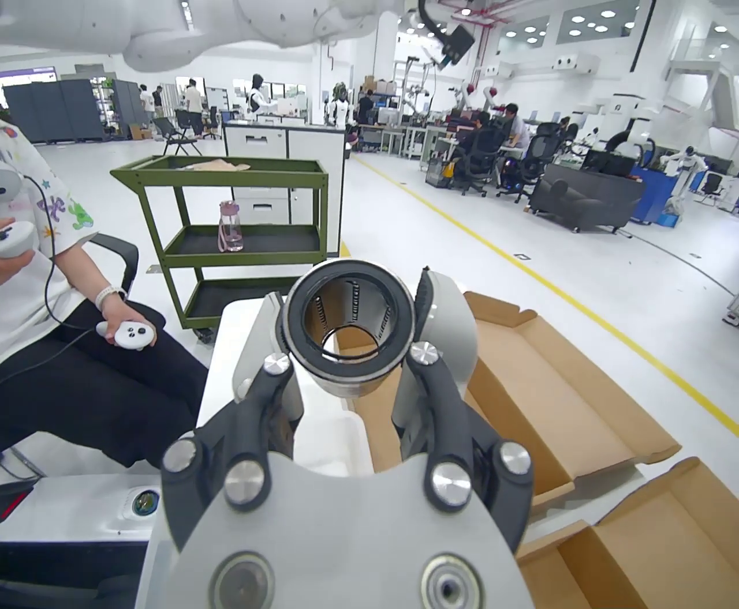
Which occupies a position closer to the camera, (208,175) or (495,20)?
(208,175)

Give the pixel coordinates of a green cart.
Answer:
(224,229)

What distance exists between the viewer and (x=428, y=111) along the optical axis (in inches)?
209.22

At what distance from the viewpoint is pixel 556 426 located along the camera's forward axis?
1.134 ft

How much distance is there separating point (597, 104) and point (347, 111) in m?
4.087

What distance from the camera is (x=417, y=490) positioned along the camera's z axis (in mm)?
57

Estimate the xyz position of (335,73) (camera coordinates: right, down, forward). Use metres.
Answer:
(-0.488, -4.518, 5.482)

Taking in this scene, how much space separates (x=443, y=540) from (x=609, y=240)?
3.680 metres

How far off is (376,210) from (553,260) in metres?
1.772

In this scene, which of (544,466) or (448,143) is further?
(448,143)

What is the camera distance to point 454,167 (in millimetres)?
3943

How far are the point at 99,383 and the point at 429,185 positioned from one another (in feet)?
14.323

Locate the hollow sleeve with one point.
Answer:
(349,324)

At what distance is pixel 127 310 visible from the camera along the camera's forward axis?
23.60 inches

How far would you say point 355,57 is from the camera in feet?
17.719

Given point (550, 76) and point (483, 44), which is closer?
point (550, 76)

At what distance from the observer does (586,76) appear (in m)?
4.210

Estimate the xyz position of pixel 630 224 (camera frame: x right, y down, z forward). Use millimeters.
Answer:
(3340, -857, 3143)

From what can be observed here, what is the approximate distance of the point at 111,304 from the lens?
0.591m
